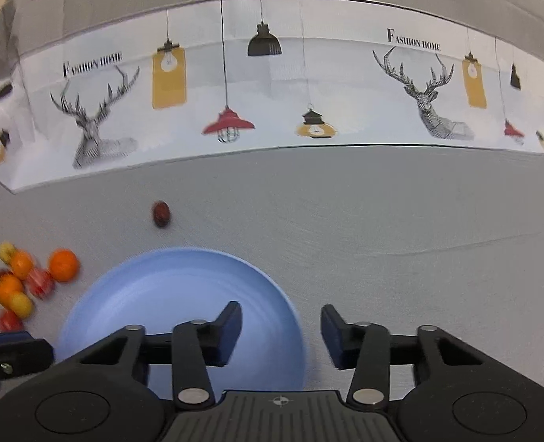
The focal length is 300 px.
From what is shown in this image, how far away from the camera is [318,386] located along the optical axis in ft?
0.64

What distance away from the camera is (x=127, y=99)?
45.5cm

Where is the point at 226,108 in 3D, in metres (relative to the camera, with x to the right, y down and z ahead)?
(-0.076, -0.187, 0.466)

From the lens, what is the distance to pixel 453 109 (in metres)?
0.49

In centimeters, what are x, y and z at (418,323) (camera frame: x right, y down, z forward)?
(13.0, 8.9, 22.8)

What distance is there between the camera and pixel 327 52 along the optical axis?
0.46 meters

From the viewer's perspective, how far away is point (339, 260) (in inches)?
11.15

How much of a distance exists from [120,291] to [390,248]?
10.62 inches

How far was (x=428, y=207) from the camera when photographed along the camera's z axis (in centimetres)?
33.5

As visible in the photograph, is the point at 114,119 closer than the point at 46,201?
No

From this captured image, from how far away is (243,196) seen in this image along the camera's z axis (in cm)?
35.4

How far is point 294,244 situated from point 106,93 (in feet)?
1.47

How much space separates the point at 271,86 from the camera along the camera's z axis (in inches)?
18.45

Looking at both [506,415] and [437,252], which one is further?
[437,252]

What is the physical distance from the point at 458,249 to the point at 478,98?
0.44 m

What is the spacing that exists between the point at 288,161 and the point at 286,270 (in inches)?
7.17

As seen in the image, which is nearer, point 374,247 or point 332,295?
point 332,295
